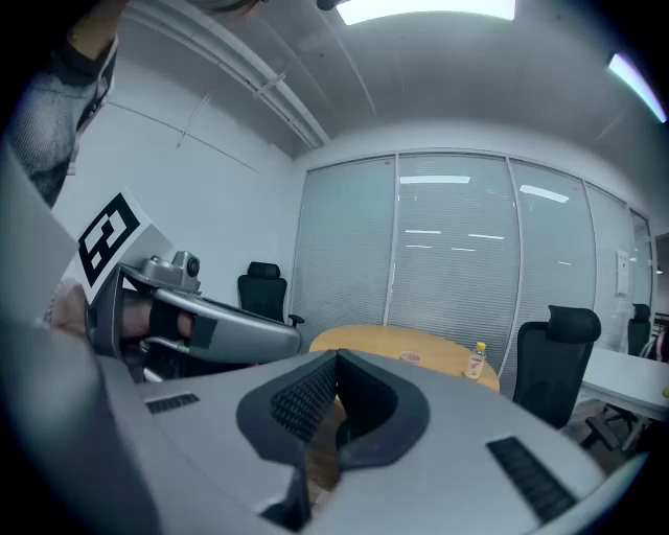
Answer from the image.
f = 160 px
How far does the camera sit from point (459, 206)?
A) 1.6 ft
B) 3.5 ft
C) 5.2 ft
D) 2.4 ft
B
Is point (451, 243) more than 2 ft from where the picture was taken?
A) Yes
B) No
A
Estimate depth: point (227, 318).
A) 0.3 ft
B) 0.1 ft
A
how far away is point (230, 289) from point (255, 301)
A) 0.9 ft
B) 1.5 ft
A
For the log: distance between point (296, 145) and point (227, 318)?
A) 4.1 ft
B) 8.4 ft
B
